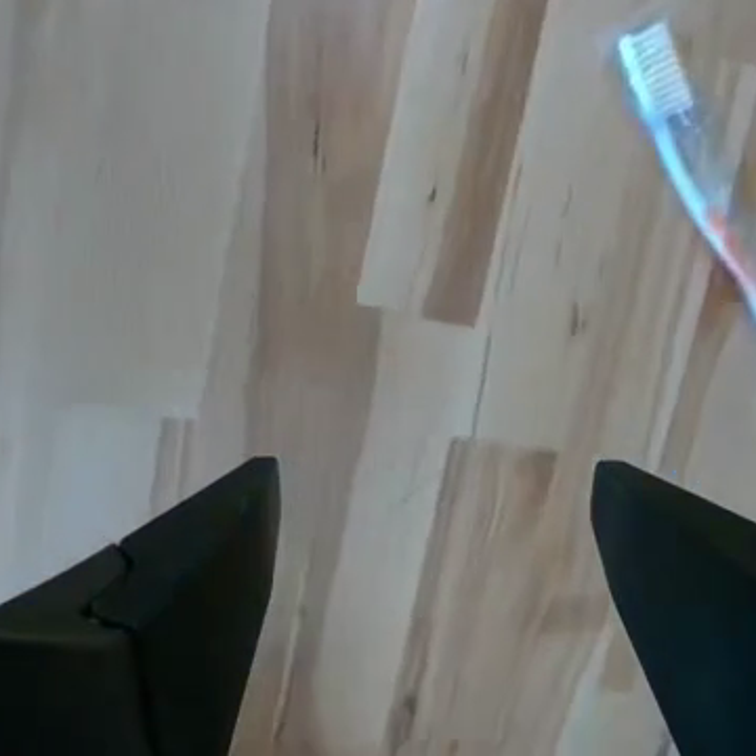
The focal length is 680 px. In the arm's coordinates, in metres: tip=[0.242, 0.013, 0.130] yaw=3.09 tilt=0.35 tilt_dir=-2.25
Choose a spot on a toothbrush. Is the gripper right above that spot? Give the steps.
Toothbrush: at (670, 112)
Going straight down, the gripper lands at: (331, 414)
Offset right in the image ≈ 0.117 m
Offset up in the image ≈ 0.105 m
Image right, in the arm's axes = (cos(yaw), sin(yaw)) = (cos(3.09), sin(3.09)) = (-0.999, 0.052)
Image up, in the arm's axes = (-sin(yaw), cos(yaw)) = (-0.052, -0.999)
Move = offset right · image right + offset up · image up = 0.117 · (-0.999, 0.052) + 0.105 · (-0.052, -0.999) = (-0.122, -0.099) m
New position = tip + move = (0.242, 0.013) + (-0.122, -0.099) = (0.120, -0.086) m
Length of the move = √((-0.122)² + (-0.099)²) = 0.157 m
Lined up (within 0.02 m)? 0.157 ≥ 0.02, so no
